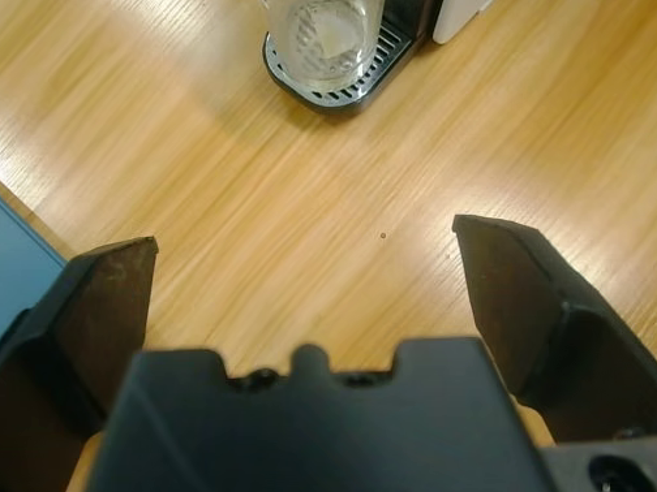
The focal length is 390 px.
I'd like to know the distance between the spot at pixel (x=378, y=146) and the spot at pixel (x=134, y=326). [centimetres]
approx. 21.6 cm

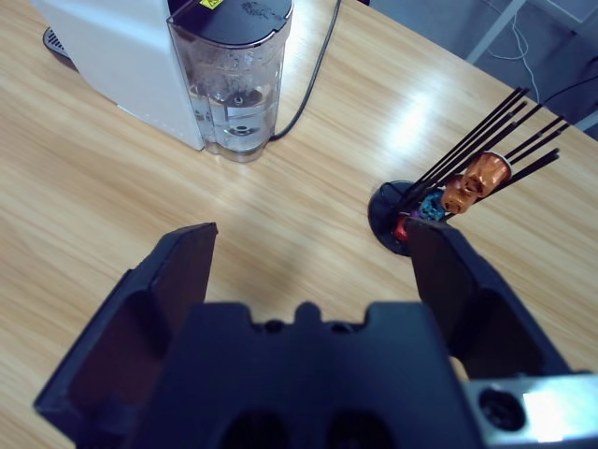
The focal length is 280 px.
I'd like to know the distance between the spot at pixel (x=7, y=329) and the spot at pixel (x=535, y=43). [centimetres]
approx. 289.6 cm

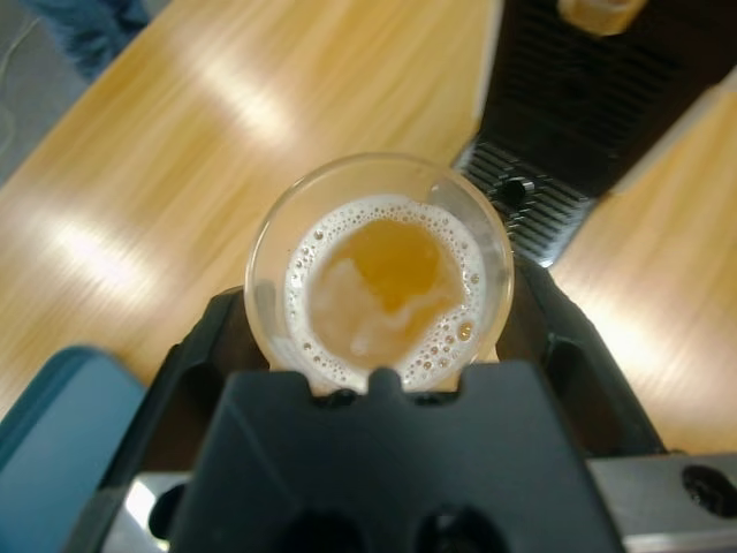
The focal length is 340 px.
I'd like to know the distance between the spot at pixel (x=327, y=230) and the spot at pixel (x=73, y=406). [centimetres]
approx. 26.0 cm

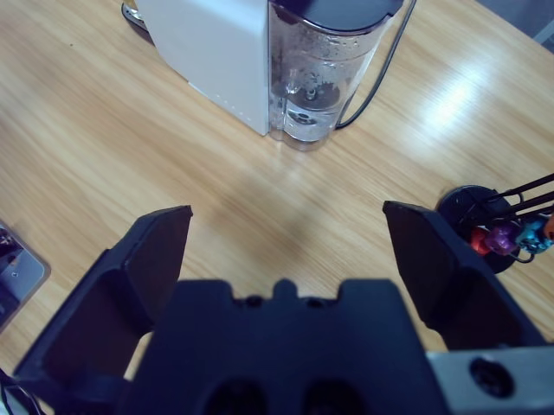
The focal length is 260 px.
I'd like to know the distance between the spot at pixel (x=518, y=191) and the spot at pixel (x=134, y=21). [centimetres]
approx. 50.3 cm

